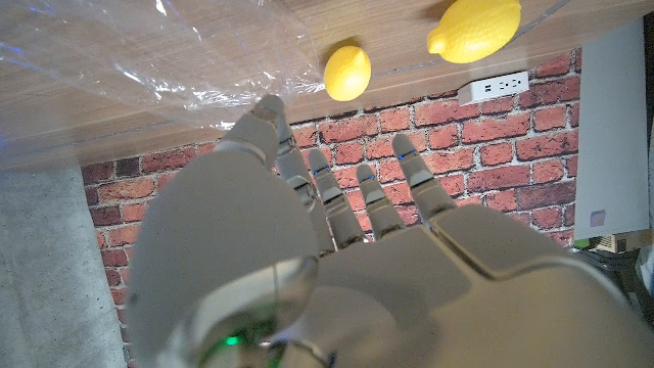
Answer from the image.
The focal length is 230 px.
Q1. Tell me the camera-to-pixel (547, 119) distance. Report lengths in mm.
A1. 657

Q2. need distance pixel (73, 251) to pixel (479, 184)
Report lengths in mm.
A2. 1363

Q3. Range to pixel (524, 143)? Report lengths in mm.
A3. 669

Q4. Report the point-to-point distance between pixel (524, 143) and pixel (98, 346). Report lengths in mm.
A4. 1558

